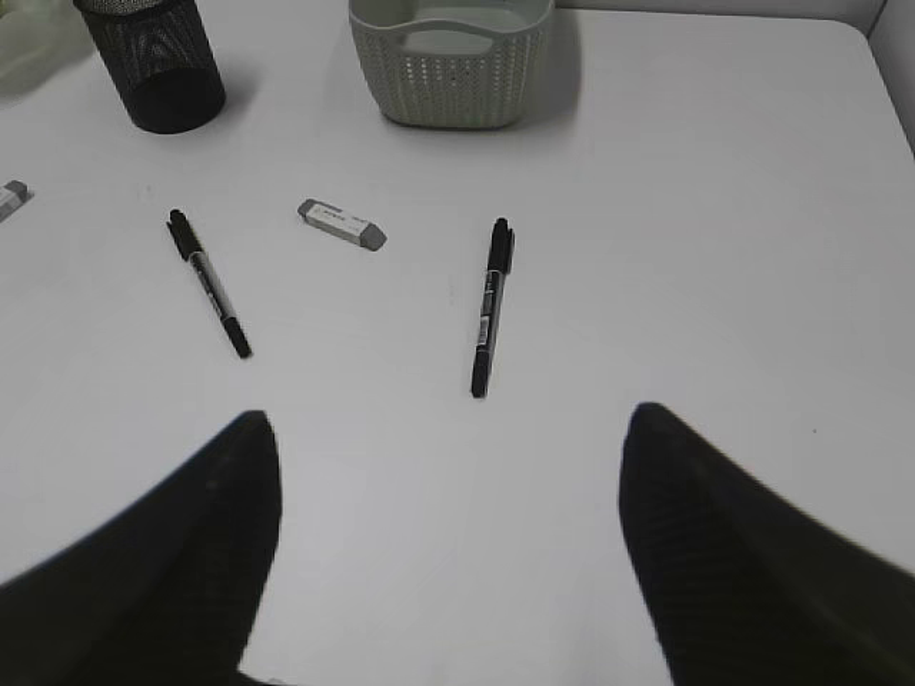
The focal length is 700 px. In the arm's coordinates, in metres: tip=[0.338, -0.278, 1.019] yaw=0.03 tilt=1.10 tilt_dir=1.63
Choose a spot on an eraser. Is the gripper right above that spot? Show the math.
Eraser: pixel (343, 223)
Where the gripper would land: below the picture
Offset right in the picture ≈ -0.079 m
Offset up in the picture ≈ 0.291 m
Picture right, in the arm's axes = (cos(yaw), sin(yaw)) = (cos(0.03), sin(0.03)) = (1.000, 0.030)
Picture up, in the arm's axes = (-sin(yaw), cos(yaw)) = (-0.030, 1.000)
Move = offset right × picture right + offset up × picture up = -0.079 × (1.000, 0.030) + 0.291 × (-0.030, 1.000) = (-0.088, 0.289) m
New position = tip + move = (0.338, -0.278) + (-0.088, 0.289) = (0.250, 0.011) m
Length of the move = √((-0.088)² + 0.289²) = 0.302 m
Lined up (within 0.02 m)? 0.302 ≥ 0.02, so no
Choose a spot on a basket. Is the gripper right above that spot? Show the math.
Basket: pixel (449, 56)
Where the gripper would land: below the picture
Offset right in the picture ≈ -0.003 m
Offset up in the picture ≈ 0.384 m
Picture right, in the arm's axes = (cos(yaw), sin(yaw)) = (cos(0.03), sin(0.03)) = (1.000, 0.030)
Picture up, in the arm's axes = (-sin(yaw), cos(yaw)) = (-0.030, 1.000)
Move = offset right × picture right + offset up × picture up = -0.003 × (1.000, 0.030) + 0.384 × (-0.030, 1.000) = (-0.015, 0.384) m
New position = tip + move = (0.338, -0.278) + (-0.015, 0.384) = (0.323, 0.106) m
Length of the move = √((-0.015)² + 0.384²) = 0.384 m
Lined up (within 0.02 m)? 0.384 ≥ 0.02, so no
